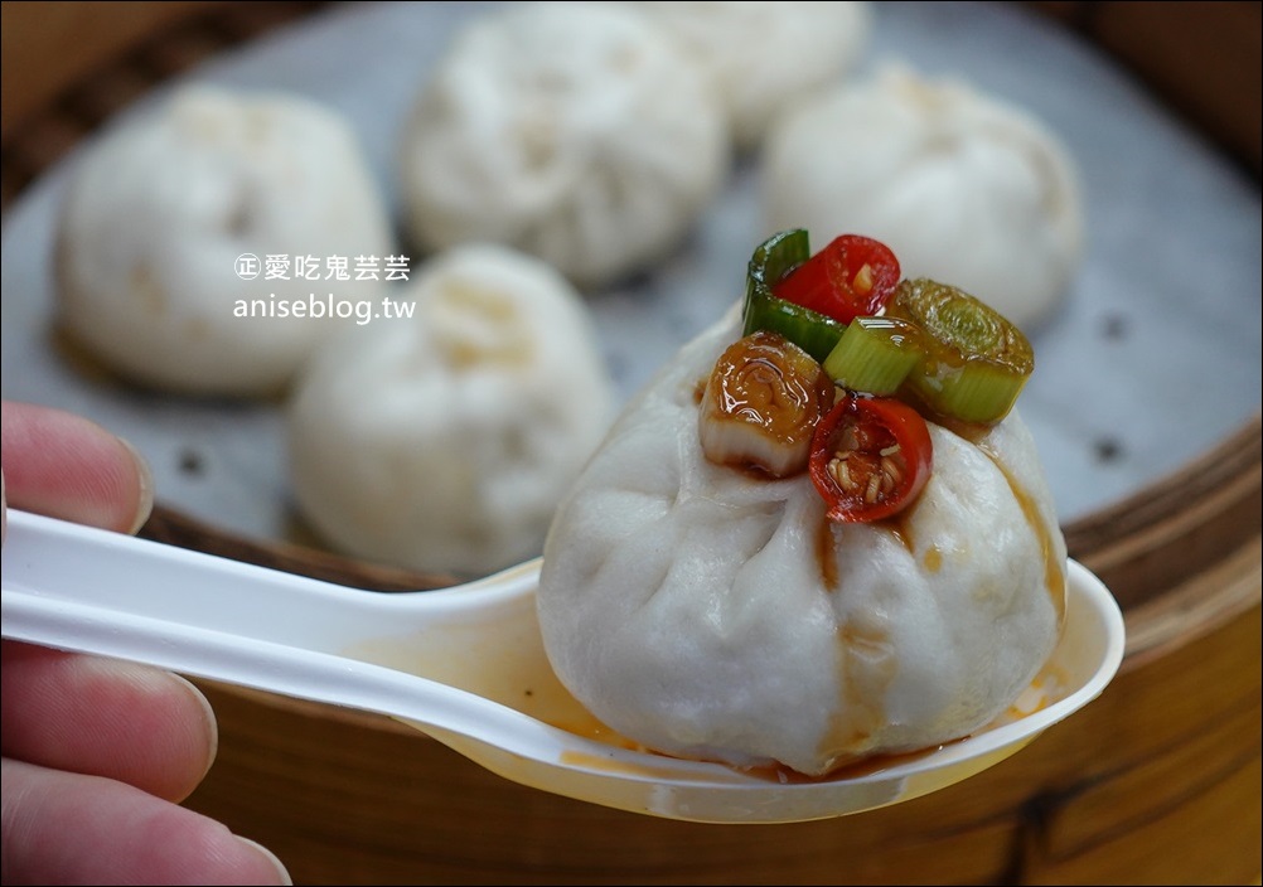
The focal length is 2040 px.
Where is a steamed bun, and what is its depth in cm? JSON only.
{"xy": [794, 595], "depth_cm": 18.3}
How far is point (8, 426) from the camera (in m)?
0.209
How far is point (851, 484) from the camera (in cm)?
17.9
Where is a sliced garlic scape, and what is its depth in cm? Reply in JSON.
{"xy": [763, 405], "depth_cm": 18.0}
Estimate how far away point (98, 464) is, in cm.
21.2
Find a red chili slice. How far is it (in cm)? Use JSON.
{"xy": [870, 459], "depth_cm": 17.9}
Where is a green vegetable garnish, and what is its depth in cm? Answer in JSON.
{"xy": [963, 352], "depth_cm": 18.1}
